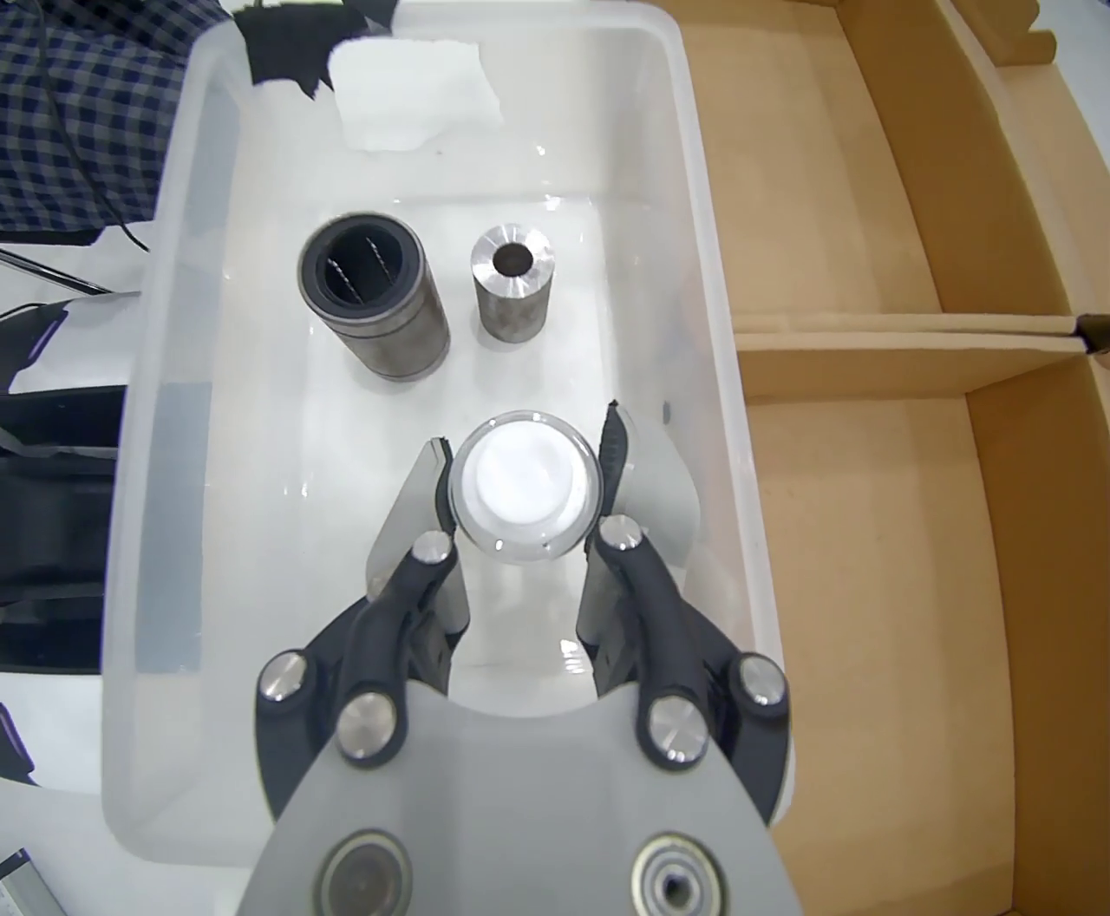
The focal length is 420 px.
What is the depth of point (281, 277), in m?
0.232
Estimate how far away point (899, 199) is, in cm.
25.9
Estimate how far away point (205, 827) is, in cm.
11.4
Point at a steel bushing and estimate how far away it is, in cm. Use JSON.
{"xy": [511, 291], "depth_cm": 18.5}
